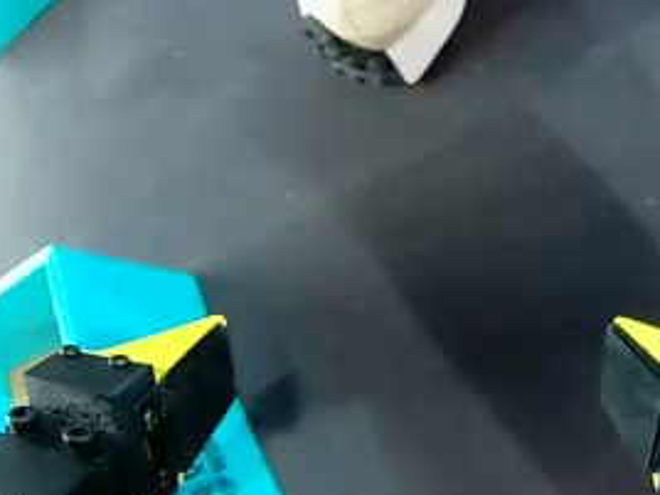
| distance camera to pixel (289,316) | 36.8 centimetres. |
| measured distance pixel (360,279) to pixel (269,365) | 9.3 centimetres. |
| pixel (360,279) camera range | 35.1 centimetres. |
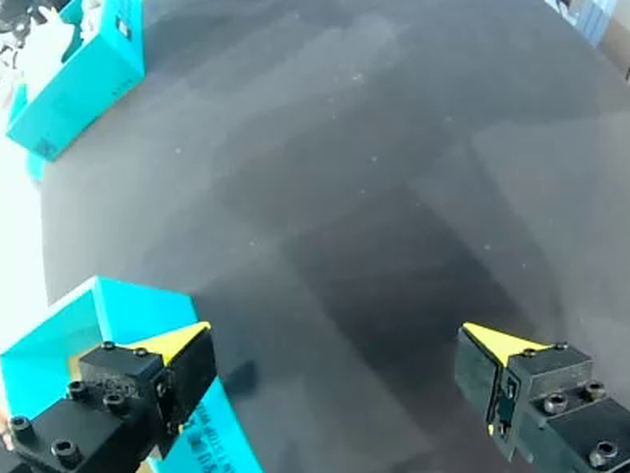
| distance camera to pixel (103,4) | 43.1 centimetres. |
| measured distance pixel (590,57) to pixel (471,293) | 37.4 centimetres. |
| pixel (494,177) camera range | 31.6 centimetres. |
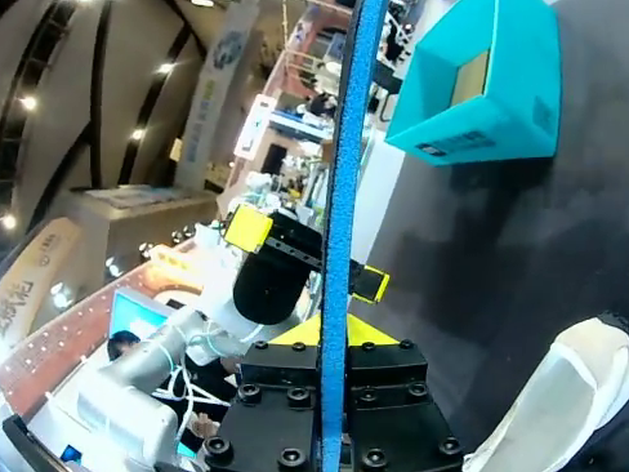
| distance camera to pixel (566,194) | 21.4 centimetres. |
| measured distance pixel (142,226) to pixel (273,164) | 325.2 centimetres. |
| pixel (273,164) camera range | 601.3 centimetres. |
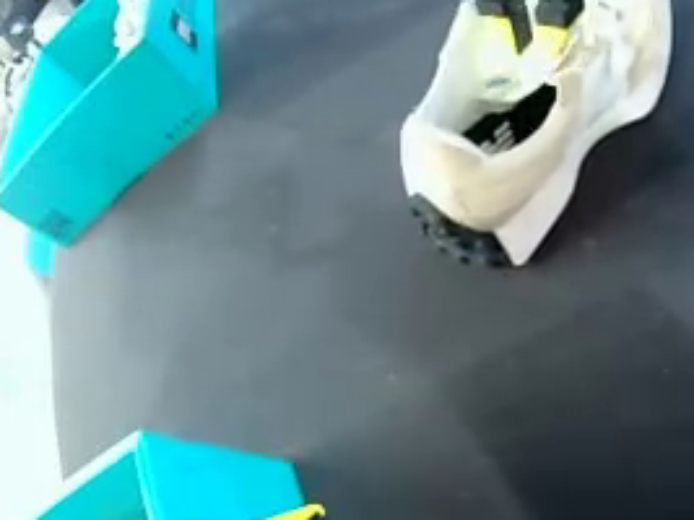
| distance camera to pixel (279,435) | 40.1 centimetres. |
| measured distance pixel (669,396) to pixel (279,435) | 27.7 centimetres. |
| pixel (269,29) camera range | 65.6 centimetres. |
